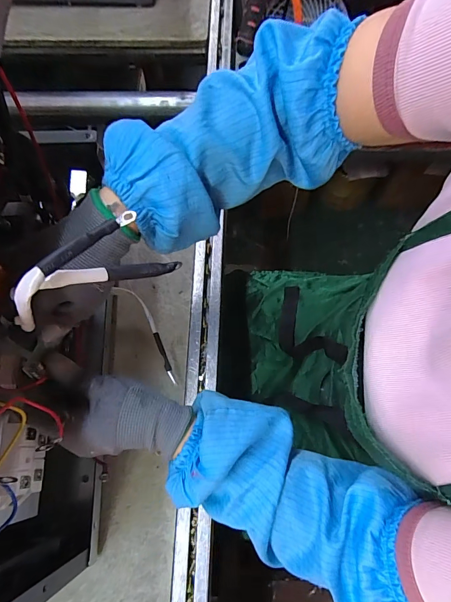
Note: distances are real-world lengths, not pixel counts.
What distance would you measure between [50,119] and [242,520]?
72.9 centimetres

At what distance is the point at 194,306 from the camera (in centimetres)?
48.8

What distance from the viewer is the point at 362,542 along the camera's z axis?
0.722 feet

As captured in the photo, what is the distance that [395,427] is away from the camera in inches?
9.06

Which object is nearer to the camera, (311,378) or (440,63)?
(440,63)

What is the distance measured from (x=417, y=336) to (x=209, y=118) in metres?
0.223

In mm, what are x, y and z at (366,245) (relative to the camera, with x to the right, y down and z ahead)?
(557, -193, 1428)

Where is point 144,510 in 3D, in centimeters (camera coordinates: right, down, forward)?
(-9.7, 25.3, 37.0)

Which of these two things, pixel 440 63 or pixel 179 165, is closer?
pixel 440 63

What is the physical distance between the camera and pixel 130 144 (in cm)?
28.7

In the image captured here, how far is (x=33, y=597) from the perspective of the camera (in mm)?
227

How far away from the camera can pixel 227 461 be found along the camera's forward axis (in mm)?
250

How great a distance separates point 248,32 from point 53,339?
65.9 centimetres

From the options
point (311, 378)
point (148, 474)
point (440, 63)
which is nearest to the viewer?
point (440, 63)

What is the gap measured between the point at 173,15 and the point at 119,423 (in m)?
0.755

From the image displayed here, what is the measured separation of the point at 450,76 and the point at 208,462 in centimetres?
29.1

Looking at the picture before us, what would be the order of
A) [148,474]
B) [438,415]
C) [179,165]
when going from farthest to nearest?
[148,474]
[179,165]
[438,415]

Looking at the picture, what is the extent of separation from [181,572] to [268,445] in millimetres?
216

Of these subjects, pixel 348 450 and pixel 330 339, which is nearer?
pixel 348 450

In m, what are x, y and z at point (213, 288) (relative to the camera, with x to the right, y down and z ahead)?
(-0.017, -0.009, 0.497)

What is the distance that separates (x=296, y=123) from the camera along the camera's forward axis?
285 millimetres

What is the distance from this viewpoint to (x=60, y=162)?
49.5 cm

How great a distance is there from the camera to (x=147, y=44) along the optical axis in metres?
0.706
